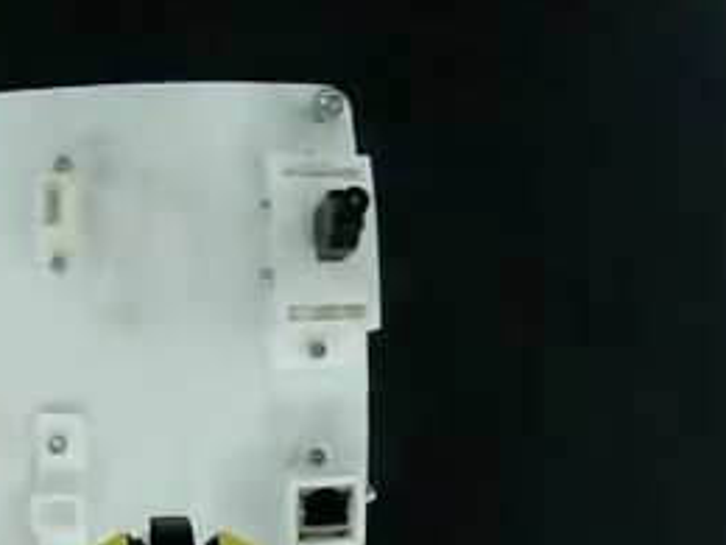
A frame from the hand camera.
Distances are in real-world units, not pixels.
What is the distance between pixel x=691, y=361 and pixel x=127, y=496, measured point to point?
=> 9.3 in.
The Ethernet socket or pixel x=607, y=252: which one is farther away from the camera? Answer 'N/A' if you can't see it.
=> Pixel x=607, y=252.
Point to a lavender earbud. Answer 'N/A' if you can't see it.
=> N/A
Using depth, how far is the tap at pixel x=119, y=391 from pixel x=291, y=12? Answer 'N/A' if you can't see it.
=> N/A
